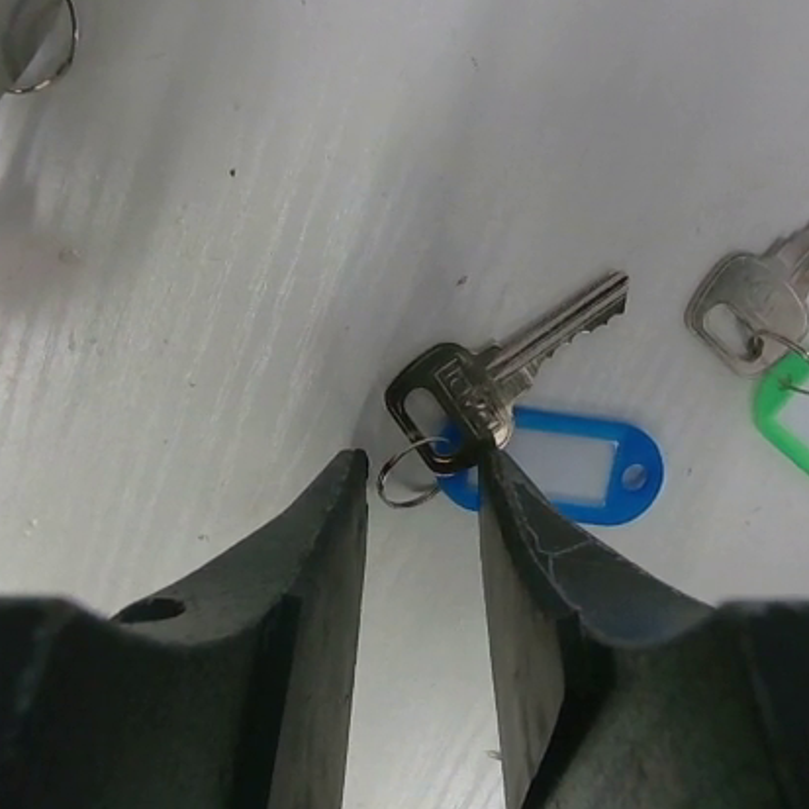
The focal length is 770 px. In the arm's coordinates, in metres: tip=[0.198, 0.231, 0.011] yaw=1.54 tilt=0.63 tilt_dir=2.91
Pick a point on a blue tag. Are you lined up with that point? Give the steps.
Blue tag: pixel (596, 467)
Going straight down, the gripper lands at: (422, 459)
Offset right in the picture ≈ 0.037 m
Offset up in the picture ≈ -0.005 m
Picture right, in the arm's axes = (cos(yaw), sin(yaw)) = (cos(1.54), sin(1.54)) = (0.031, 1.000)
Picture up, in the arm's axes = (-sin(yaw), cos(yaw)) = (-1.000, 0.031)
Move = offset right × picture right + offset up × picture up = 0.037 × (0.031, 1.000) + (-0.005) × (-1.000, 0.031) = (0.006, 0.037) m
Target = tip + move = (0.198, 0.231) + (0.006, 0.037) = (0.204, 0.268) m
Length of the move = √(0.006² + 0.037²) = 0.037 m
Lined up (within 0.02 m)? 0.037 ≥ 0.02, so no
